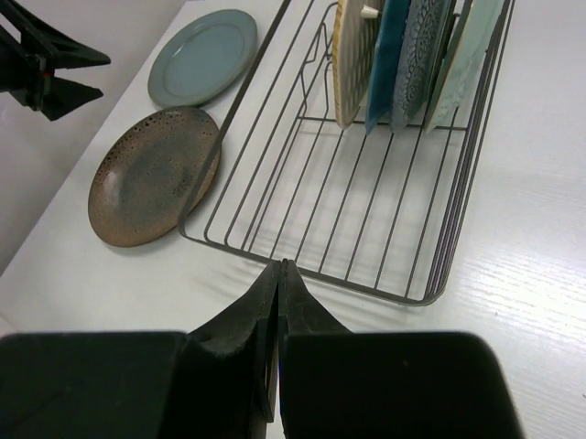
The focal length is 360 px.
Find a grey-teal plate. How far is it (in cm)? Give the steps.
Position in the image: (204, 58)
Edges: (154, 101), (252, 17)
Size in the image = √((252 − 154)² + (101 − 17)²) = 129 px
Physical size ≈ 22.4 cm
Distance from the camera = focal length × physical size ÷ size in the image = 360 × 22.4 ÷ 129 = 62.5 cm
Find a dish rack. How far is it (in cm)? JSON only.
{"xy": [366, 285], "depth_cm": 36.8}
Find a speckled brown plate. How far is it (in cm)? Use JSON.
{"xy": [157, 174], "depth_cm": 55.4}
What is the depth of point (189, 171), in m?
0.528
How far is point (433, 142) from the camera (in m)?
0.404
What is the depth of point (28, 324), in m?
0.539
